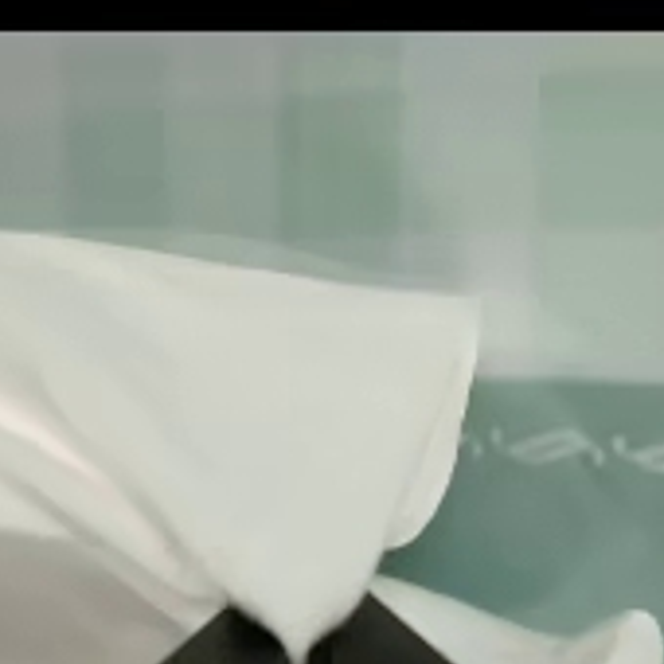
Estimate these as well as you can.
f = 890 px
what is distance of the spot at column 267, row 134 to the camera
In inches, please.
About 12.2 in.
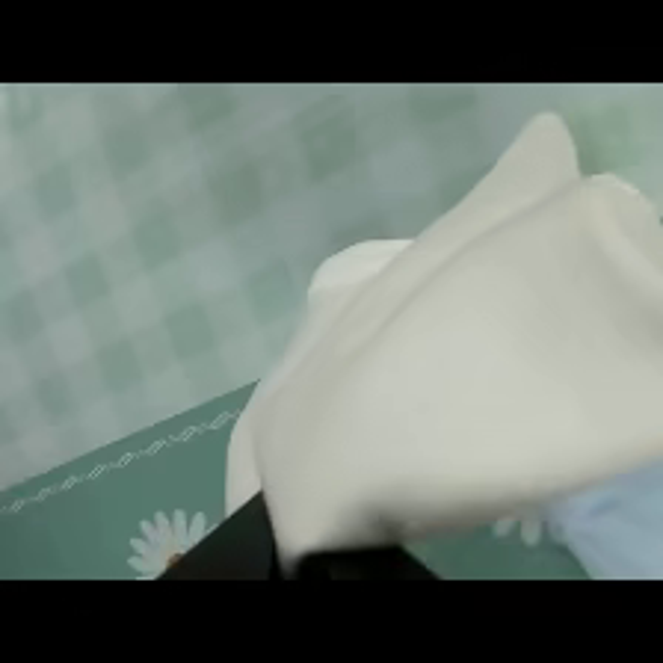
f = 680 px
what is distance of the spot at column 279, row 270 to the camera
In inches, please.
About 21.7 in.
